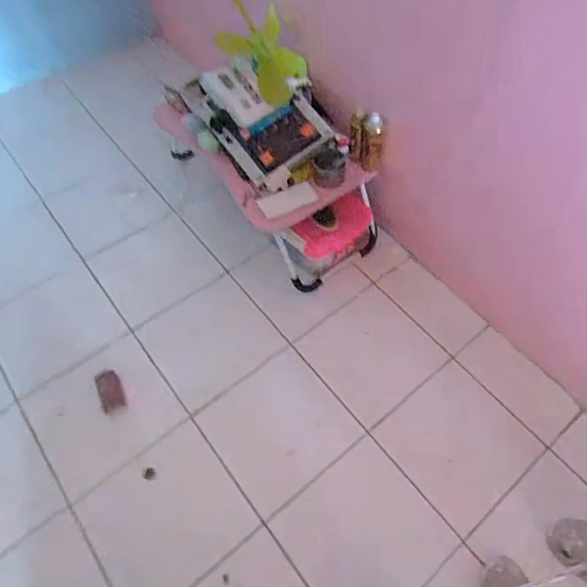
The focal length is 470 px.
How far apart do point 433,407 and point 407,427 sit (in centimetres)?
8.5

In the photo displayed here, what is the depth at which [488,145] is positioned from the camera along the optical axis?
1.216 meters

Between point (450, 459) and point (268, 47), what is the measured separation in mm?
1109

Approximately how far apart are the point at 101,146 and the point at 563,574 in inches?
73.03

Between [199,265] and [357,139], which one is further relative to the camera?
[199,265]

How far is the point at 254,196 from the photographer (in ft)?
3.944

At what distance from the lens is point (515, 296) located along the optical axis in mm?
1435

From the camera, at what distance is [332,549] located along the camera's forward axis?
1030 millimetres

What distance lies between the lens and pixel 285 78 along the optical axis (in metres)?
1.214

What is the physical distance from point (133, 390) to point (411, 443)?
72.7cm

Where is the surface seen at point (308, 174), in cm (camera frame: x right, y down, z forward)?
(4.2, -30.6, 120.0)

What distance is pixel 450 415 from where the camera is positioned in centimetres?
115.6

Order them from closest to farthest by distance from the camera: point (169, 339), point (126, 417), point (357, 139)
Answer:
point (357, 139) → point (126, 417) → point (169, 339)

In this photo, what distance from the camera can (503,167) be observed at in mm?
1237

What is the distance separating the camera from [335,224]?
4.153 ft

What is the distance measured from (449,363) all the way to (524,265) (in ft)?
1.505

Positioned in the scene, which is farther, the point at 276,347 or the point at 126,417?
the point at 276,347

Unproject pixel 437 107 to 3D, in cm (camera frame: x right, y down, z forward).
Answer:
(39.1, -50.5, 123.1)

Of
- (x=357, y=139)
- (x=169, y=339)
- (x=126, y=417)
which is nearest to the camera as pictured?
(x=357, y=139)

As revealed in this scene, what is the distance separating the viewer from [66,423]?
122.6cm

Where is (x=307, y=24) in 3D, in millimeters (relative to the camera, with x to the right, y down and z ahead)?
(32, -597, 1029)

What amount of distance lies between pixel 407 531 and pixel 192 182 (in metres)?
1.207

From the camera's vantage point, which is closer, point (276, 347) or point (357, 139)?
point (357, 139)
